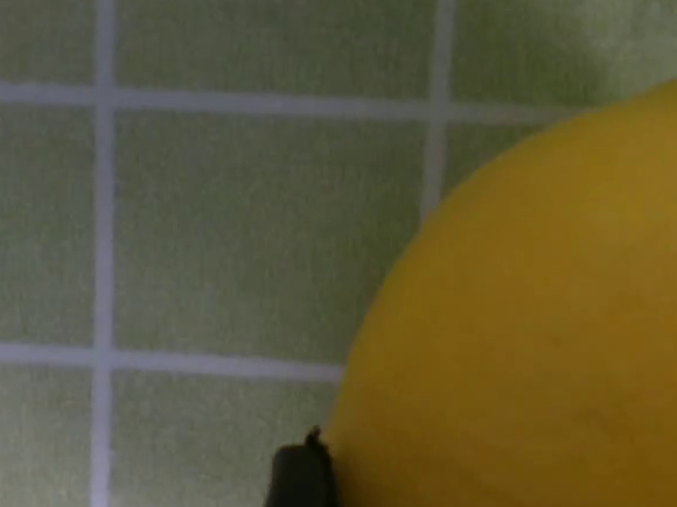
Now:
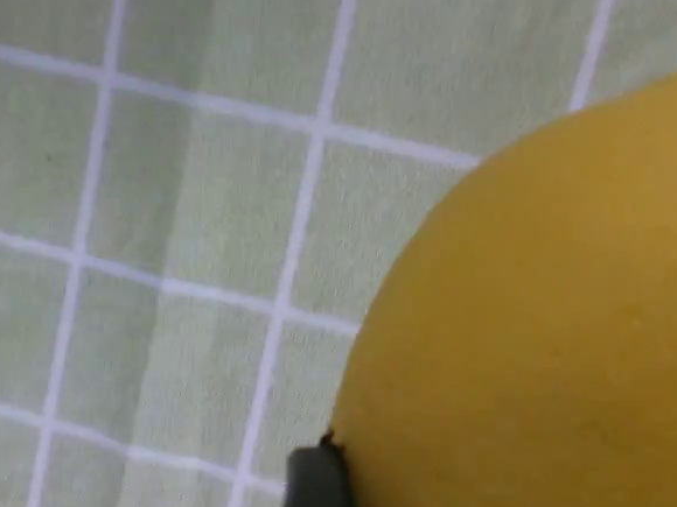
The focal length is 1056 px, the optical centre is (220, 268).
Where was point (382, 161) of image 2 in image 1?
[194, 375]
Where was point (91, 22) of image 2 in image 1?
out of view
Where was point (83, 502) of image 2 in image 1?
out of view
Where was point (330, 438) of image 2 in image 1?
on the gripper
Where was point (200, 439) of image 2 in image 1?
out of view
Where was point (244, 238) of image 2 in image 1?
[30, 504]
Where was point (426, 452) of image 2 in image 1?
moved
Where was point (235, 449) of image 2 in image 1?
out of view
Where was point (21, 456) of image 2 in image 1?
out of view
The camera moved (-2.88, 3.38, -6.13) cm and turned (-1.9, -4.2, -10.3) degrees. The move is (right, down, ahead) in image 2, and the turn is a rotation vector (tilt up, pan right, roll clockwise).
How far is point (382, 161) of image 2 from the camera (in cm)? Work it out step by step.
In image 1: (194, 375)
Lens distortion: small
Without the rotation = (194, 375) rotated by (1.9, 4.2, 10.3) degrees = (255, 341)
Disparity in y = 341 - 161 = 180 px
Pixels from centre = 341 - 268 = 73 px
Depth = (focal length * move down - pixels from centre * move ahead) / disparity = (1056 * 3.38 - 73 * (-6.13)) / 180 = (3569.28 - (-447.49)) / 180 = 4016.77 / 180 = 22.3 cm
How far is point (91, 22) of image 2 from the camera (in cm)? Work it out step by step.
In image 1: out of view, so can't triangulate
Depth by eye ≈ 22.8 cm
